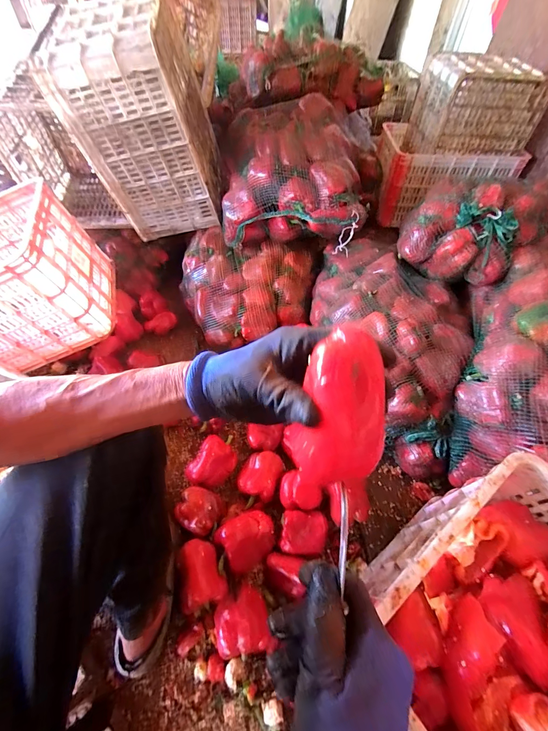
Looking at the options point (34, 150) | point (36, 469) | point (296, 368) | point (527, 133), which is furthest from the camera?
point (527, 133)

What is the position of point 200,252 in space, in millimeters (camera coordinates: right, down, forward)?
(-251, -387, 1114)

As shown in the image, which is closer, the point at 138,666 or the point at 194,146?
the point at 138,666

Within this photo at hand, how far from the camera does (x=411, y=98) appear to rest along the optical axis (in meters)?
2.034

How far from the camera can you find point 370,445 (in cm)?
25.1

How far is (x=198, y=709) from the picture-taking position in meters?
0.557

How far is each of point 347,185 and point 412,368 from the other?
21.83 inches

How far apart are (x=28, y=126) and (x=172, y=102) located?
1.931ft

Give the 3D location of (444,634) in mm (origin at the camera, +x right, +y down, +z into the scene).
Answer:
(210, 331, 400)

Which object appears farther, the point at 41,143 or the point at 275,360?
the point at 41,143

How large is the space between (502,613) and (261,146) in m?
1.196

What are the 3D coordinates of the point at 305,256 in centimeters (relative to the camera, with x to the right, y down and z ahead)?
(9.6, -33.6, 100.6)

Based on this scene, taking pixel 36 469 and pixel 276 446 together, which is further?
pixel 276 446

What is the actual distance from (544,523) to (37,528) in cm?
66.9

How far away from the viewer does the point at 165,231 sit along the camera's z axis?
1162 millimetres

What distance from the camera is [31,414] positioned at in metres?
0.294

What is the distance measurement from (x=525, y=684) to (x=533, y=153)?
1665mm

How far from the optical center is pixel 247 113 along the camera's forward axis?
1.059 meters

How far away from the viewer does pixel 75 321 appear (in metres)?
0.832

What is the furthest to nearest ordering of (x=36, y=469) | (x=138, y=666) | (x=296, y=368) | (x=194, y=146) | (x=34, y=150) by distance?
(x=34, y=150) → (x=194, y=146) → (x=138, y=666) → (x=36, y=469) → (x=296, y=368)

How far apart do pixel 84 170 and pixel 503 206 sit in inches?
55.87

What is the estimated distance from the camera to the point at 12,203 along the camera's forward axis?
892mm

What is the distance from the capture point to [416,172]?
1.284m
